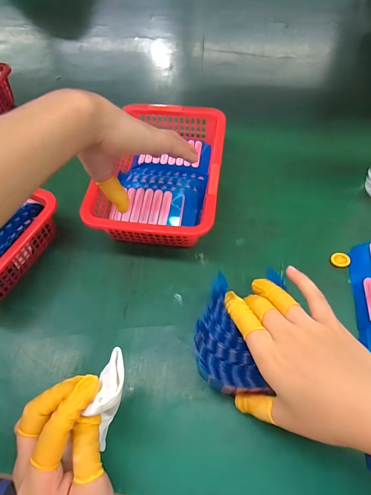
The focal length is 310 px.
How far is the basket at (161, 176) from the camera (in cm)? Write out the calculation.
Endpoints: (82, 201), (217, 200)
Real size ≈ 18.7 cm
Size in the image = √((217 − 82)² + (201 − 200)²) = 135 px
Depth = focal length × real size ÷ size in the image = 310 × 18.7 ÷ 135 = 42.9 cm
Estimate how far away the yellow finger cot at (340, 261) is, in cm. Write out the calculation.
Endpoints: (329, 260), (350, 260)
Real size ≈ 2.5 cm
Size in the image = 350 − 329 = 21 px
Depth = focal length × real size ÷ size in the image = 310 × 2.5 ÷ 21 = 36.9 cm
